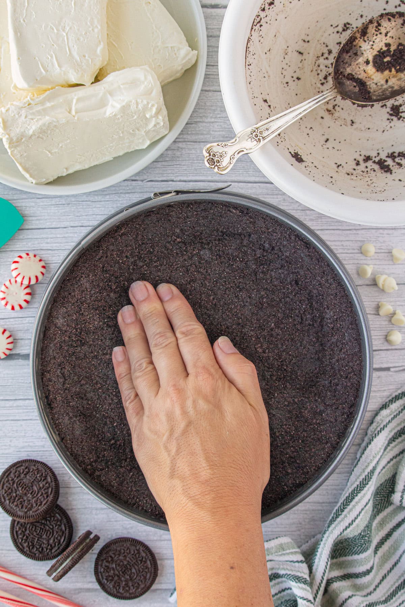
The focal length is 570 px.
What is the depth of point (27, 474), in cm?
43.5
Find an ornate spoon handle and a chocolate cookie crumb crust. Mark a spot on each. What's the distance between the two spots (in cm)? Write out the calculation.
Ornate spoon handle: pixel (257, 135), depth: about 35.7 cm
Chocolate cookie crumb crust: pixel (227, 301), depth: about 38.7 cm
Difference in the image plane: about 10.6 cm
Depth difference = 38.7 - 35.7 = 3.0 cm
Distance = sqrt(difference in the image plane^2 + depth difference^2) = sqrt(10.6^2 + 3.0^2) = 11.0 cm
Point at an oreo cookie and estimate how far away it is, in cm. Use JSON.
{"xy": [126, 568], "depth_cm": 44.3}
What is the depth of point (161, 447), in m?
0.37
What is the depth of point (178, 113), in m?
0.41
